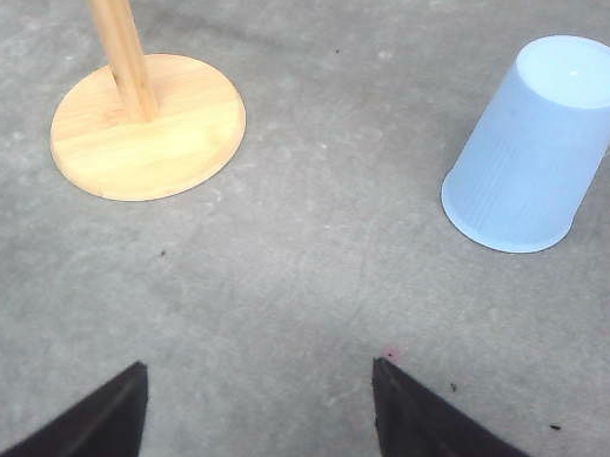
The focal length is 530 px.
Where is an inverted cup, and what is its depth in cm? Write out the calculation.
Position in the image: (530, 147)
Opposite edges: (485, 111), (595, 175)
Span in the image = sqrt((595 - 485)**2 + (175 - 111)**2) = 127 px
Actual span ~ 7.0 cm
Distance = focal length * actual span / span in the image = 530 * 7.0 / 127 = 29.2 cm
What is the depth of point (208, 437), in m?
0.286
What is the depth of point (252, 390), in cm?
29.9
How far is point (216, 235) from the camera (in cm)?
35.9
